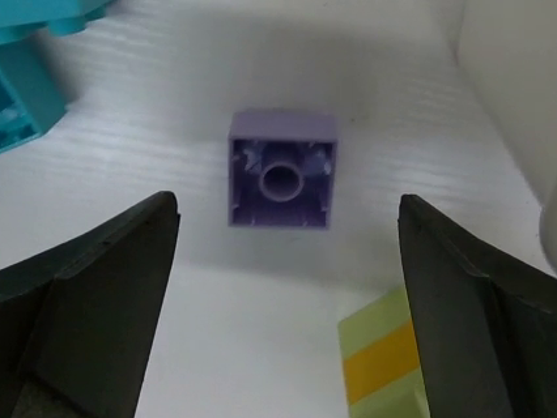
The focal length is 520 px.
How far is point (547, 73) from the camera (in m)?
0.089
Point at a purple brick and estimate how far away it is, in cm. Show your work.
Pixel: (281, 149)
Opposite edges: (280, 227), (283, 112)
Apparent size = √((283 - 280)² + (227 - 112)²) = 115 px
True size ≈ 3.6 cm
Depth = focal length · true size / apparent size = 520 · 3.6 / 115 = 16.3 cm
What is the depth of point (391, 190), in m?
0.180
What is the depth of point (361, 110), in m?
0.167
